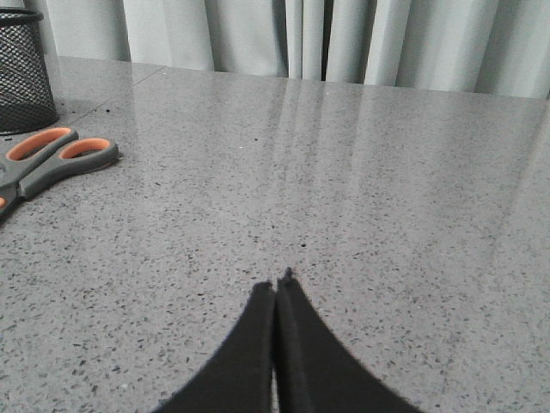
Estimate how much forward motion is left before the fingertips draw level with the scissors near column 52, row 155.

Approx. 22.8 centimetres.

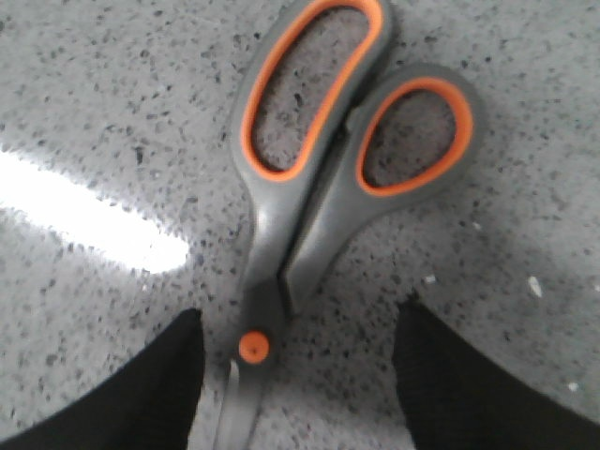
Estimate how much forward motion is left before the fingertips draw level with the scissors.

Approx. 4.0 centimetres.

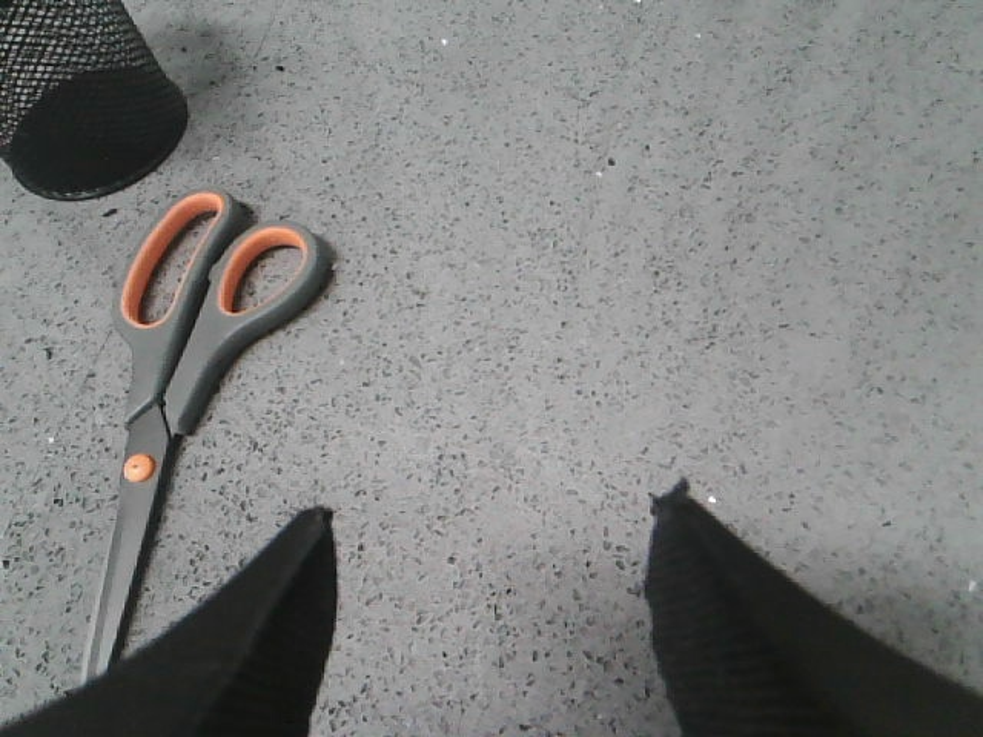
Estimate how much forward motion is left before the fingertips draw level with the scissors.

Approx. 16.6 centimetres.

